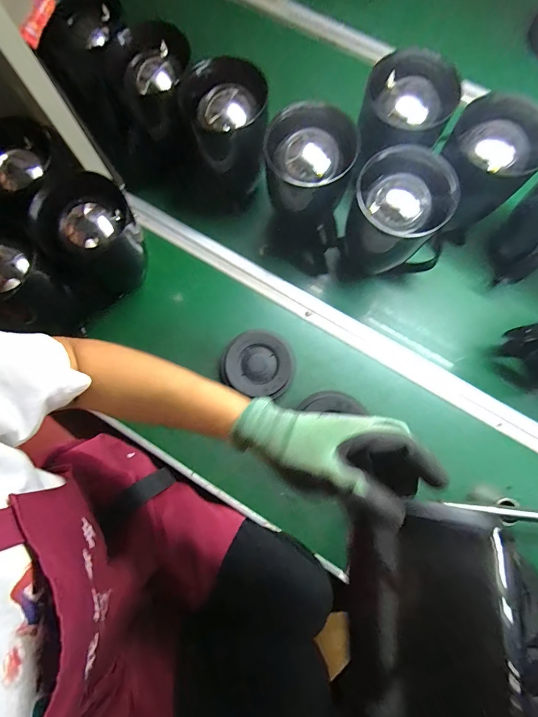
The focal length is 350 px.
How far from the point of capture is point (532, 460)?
0.59 meters

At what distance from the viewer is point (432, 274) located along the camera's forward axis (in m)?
0.69

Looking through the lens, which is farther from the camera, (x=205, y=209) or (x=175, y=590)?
(x=205, y=209)

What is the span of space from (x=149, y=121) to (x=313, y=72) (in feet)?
1.31

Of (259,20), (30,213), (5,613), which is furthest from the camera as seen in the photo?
(259,20)

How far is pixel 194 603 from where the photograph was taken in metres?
0.49

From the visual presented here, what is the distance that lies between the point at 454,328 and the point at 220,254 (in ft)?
1.58

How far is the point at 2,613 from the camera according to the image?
22.1 centimetres

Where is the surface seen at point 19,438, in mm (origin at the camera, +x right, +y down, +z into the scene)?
(-208, 67, 288)

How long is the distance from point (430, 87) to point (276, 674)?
2.866 ft

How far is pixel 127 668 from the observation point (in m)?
0.45

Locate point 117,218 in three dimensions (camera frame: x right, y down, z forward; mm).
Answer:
(-219, -201, 509)

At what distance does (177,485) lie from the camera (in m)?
0.58

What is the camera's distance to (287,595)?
504 millimetres

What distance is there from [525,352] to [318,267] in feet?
1.23

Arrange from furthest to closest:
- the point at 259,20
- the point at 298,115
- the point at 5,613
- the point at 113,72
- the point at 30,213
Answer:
the point at 259,20 > the point at 113,72 > the point at 298,115 > the point at 30,213 > the point at 5,613

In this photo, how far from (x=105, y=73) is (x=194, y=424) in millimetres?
621

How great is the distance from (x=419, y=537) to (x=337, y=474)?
7.9 centimetres

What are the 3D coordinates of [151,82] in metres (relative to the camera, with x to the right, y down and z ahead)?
(-0.183, -0.426, 0.555)

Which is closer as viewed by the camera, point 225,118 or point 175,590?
point 175,590

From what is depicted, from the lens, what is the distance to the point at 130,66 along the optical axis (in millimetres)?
560

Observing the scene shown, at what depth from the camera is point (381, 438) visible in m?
0.29

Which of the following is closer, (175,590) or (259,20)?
(175,590)
